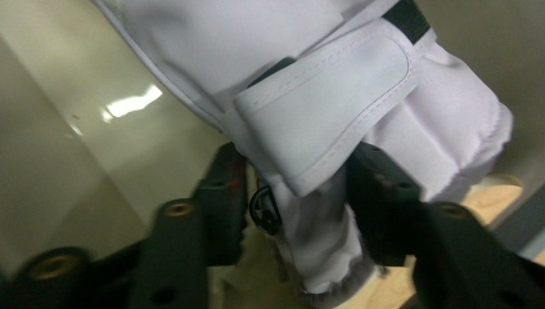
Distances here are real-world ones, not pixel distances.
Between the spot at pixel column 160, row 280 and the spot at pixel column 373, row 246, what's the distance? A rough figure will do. 6 centimeters
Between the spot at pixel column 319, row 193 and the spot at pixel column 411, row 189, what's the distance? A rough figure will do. 3 centimeters
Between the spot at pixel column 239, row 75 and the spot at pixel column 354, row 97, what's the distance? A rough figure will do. 4 centimeters
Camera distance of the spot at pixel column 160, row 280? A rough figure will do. 5 centimeters
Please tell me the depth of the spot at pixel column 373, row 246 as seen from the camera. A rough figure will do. 8 centimeters
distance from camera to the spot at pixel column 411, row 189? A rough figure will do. 8 centimeters
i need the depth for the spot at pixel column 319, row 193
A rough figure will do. 10 centimeters
